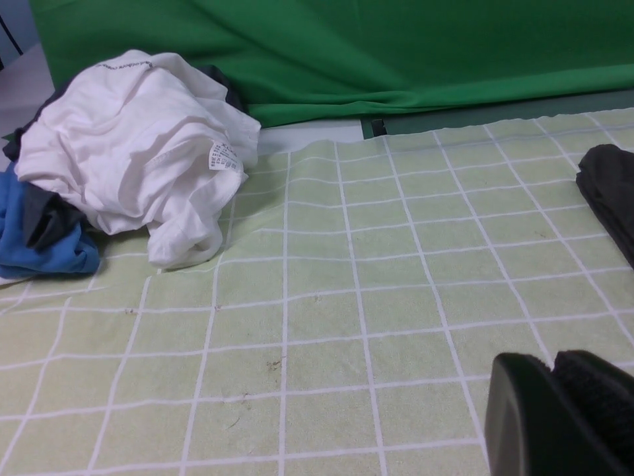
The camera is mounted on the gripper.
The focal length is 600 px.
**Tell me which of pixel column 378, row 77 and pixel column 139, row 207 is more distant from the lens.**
Comparing pixel column 139, row 207 and pixel column 378, row 77, the more distant object is pixel column 378, row 77.

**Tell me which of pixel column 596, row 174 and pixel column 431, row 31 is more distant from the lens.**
Comparing pixel column 431, row 31 and pixel column 596, row 174, the more distant object is pixel column 431, row 31.

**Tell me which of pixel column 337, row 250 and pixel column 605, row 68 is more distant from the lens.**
Comparing pixel column 605, row 68 and pixel column 337, row 250, the more distant object is pixel column 605, row 68.

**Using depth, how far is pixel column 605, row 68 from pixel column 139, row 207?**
The straight-line distance between pixel column 605, row 68 and pixel column 139, row 207 is 19.1 inches.

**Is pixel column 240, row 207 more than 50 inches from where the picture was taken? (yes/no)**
no

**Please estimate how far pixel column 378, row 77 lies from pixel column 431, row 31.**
A straight line from pixel column 378, row 77 to pixel column 431, row 31 would be 2.7 inches long.

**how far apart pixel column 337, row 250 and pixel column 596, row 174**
distance from pixel column 337, row 250 to pixel column 596, row 174 is roughly 7.8 inches

